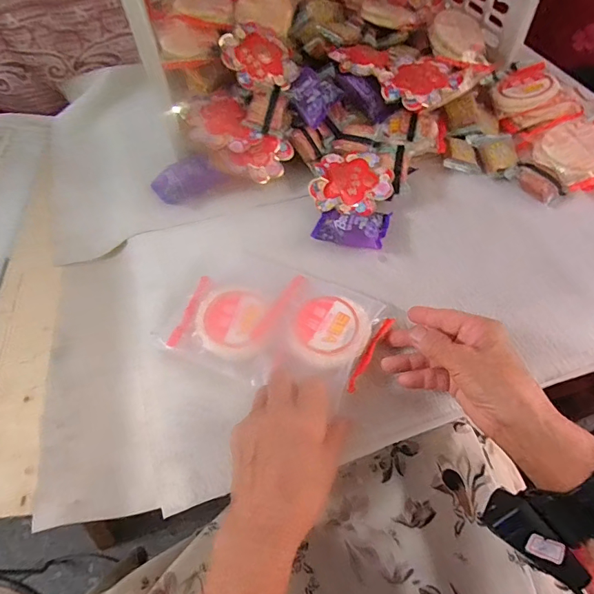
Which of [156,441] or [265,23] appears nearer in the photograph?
[156,441]

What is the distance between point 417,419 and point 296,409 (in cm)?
13.7

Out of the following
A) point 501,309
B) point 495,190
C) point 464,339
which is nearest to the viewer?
point 464,339

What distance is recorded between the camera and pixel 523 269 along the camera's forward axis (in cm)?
45.7

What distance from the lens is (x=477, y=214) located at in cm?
49.8

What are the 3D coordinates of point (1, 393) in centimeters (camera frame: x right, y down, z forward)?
(-29.7, 9.7, 41.4)

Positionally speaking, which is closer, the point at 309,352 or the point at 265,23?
the point at 309,352

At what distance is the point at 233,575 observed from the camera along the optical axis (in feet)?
0.862

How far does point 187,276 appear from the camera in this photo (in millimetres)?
448

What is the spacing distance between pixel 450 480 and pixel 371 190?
31.3 cm

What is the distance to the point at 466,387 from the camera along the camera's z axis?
0.313 meters

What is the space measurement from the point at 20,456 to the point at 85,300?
167mm

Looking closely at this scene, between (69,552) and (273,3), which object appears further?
(69,552)

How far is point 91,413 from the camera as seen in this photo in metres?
0.408

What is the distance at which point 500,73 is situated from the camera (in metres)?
0.571

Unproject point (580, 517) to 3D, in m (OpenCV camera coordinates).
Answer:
(0.188, 0.146, 0.274)

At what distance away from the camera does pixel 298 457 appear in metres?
0.288

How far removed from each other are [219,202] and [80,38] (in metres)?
0.390

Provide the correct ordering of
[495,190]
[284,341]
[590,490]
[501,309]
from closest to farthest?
[590,490] < [284,341] < [501,309] < [495,190]

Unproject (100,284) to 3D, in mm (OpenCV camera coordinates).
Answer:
(-224, -15, 473)

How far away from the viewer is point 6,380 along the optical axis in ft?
1.383

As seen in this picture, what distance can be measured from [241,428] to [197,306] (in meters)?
0.152

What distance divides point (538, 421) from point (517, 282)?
20.7cm
